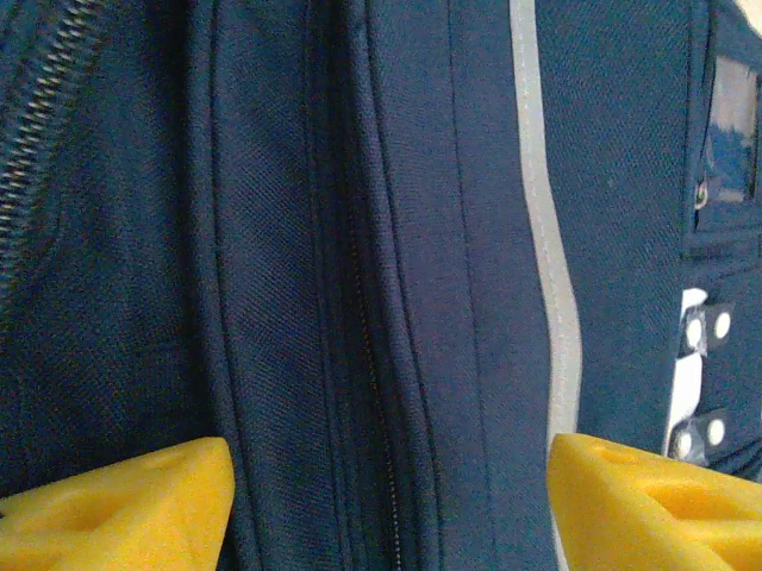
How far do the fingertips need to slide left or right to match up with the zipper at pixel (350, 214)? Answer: Left by 0.8 cm
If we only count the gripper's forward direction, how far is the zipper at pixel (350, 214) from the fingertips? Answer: 2.5 cm
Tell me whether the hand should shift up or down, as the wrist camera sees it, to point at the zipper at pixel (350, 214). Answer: Up
